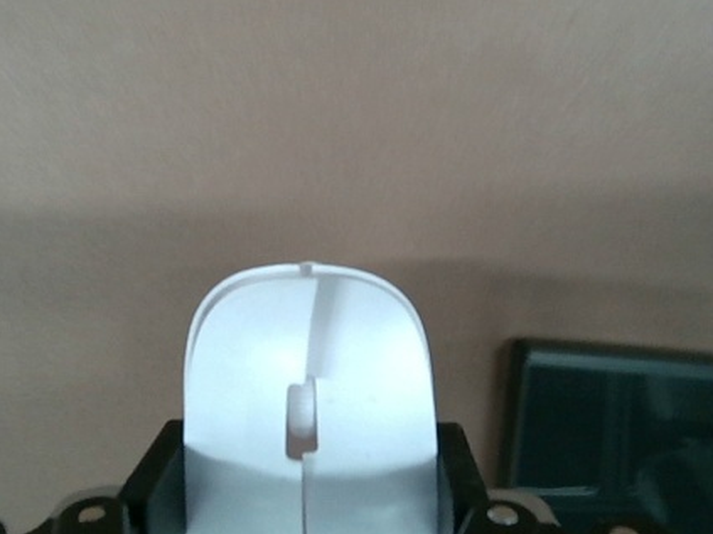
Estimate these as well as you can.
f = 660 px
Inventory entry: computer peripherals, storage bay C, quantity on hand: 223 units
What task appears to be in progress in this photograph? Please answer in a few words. Gripping a computer mouse
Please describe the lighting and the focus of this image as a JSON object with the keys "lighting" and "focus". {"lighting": "uneven, with bright highlights and soft shadows", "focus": "somewhat soft"}
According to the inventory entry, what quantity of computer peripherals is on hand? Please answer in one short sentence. The quantity on hand is 223 units.
Which of these is closer to the viewer: the spot at pixel column 636, row 435 or the glossy white oval mouse at pixel column 309, row 455? Reply in plain English. When the spot at pixel column 636, row 435 and the glossy white oval mouse at pixel column 309, row 455 are compared by distance to the camera, the closer is the glossy white oval mouse.
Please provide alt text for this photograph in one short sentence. A white computer mouse sits between black gripper fingers, with a dark, glossy, rectangular object to the right on a beige surface.
When you look at this picture and think about how far things are from the camera, which would you say is nearer, pixel column 440, row 491 or pixel column 199, row 174? Reply in plain English. Of pixel column 440, row 491 and pixel column 199, row 174, the shallower in depth is pixel column 440, row 491.
